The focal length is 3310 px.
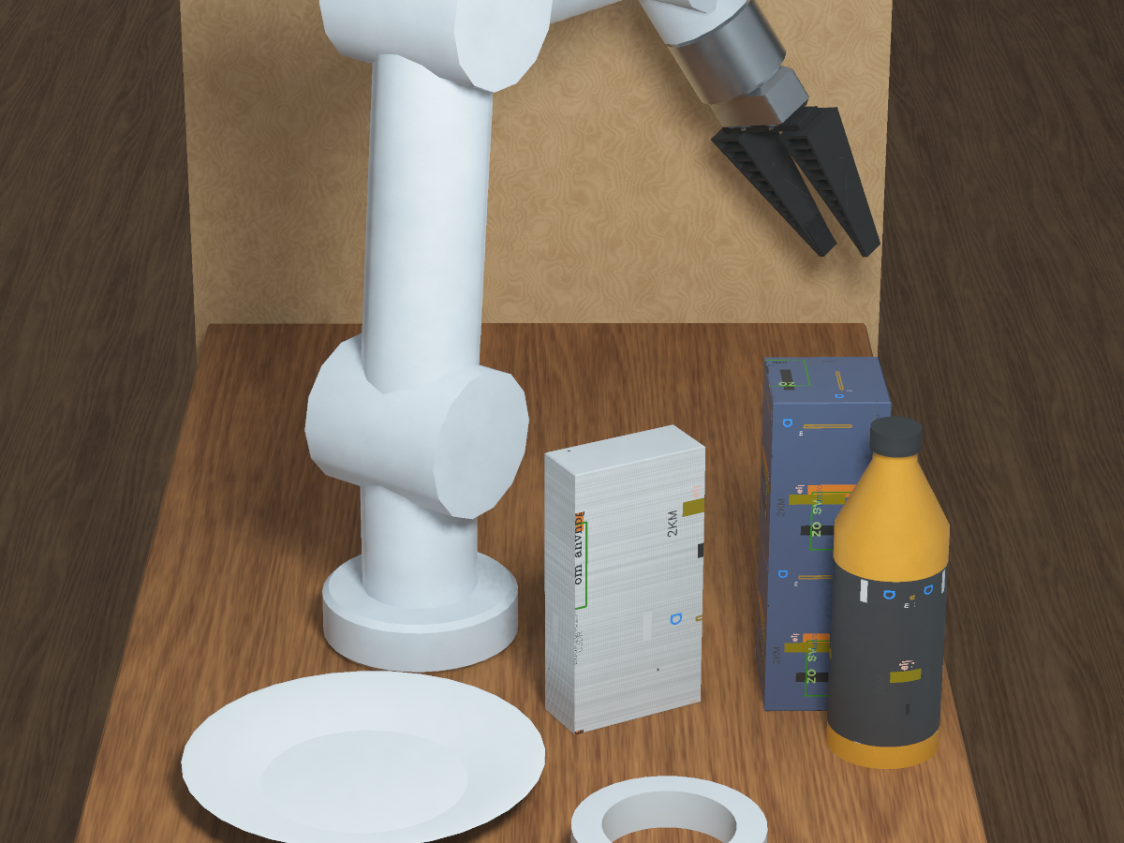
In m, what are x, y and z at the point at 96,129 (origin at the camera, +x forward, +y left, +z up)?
(5.594, 0.787, 0.494)

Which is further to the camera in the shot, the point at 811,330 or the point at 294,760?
the point at 811,330

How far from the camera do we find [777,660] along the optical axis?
2017 mm

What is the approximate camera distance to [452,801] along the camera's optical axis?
1922mm

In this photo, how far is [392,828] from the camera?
1.894m

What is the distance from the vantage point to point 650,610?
78.61 inches

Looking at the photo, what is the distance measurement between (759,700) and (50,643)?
1.951 metres

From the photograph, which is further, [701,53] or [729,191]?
[729,191]

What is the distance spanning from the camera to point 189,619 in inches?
84.46

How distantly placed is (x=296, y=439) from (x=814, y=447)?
567 millimetres

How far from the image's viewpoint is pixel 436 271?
6.567 feet

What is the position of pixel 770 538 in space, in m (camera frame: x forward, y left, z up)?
(1.984, -0.125, -0.070)

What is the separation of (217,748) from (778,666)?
345 millimetres

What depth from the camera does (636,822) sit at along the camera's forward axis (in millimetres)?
1897

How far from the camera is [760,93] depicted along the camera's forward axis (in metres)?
2.365

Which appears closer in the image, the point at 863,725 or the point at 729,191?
the point at 863,725

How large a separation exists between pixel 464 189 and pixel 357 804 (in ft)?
1.226
